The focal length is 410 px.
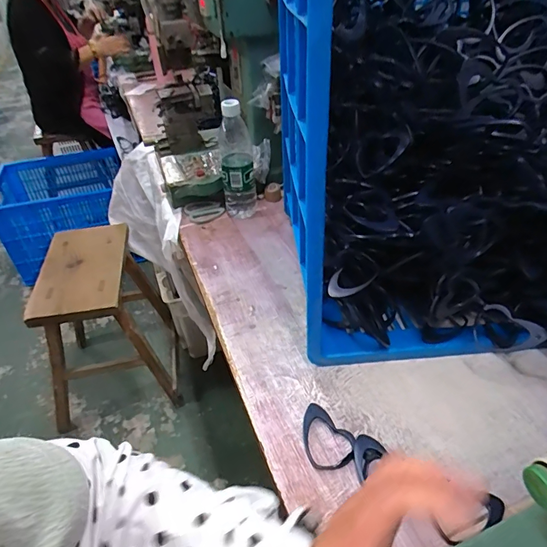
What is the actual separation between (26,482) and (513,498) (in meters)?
0.43

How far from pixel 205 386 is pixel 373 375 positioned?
0.96 metres

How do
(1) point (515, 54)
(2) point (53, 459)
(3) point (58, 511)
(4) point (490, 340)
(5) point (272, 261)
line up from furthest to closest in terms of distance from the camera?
(5) point (272, 261) → (4) point (490, 340) → (1) point (515, 54) → (2) point (53, 459) → (3) point (58, 511)

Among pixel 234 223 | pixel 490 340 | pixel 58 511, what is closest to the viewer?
pixel 58 511

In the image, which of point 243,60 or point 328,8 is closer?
point 328,8

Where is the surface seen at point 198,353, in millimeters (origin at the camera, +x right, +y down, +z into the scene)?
(-281, 299, 1546)

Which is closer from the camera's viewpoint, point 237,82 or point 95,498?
point 95,498

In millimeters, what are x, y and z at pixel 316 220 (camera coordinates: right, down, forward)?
(44, -54, 426)

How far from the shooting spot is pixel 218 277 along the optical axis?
0.71 meters

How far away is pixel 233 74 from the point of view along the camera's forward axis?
879mm

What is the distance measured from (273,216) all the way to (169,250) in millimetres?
223

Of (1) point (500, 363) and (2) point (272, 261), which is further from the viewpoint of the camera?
(2) point (272, 261)

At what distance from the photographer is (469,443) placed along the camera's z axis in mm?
469

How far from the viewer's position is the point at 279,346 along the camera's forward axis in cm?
58.8

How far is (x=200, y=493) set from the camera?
1.030 ft

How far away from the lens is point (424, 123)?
19.16 inches

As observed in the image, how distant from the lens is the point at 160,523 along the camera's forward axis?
0.30 m

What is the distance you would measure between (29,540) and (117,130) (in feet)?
6.83

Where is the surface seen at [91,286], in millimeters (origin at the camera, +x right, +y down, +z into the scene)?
(-473, 35, 1076)

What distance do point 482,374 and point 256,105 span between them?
0.64 meters

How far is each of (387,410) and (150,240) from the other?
3.323 feet

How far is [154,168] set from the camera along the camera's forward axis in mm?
1099

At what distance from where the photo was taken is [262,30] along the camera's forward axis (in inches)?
31.53
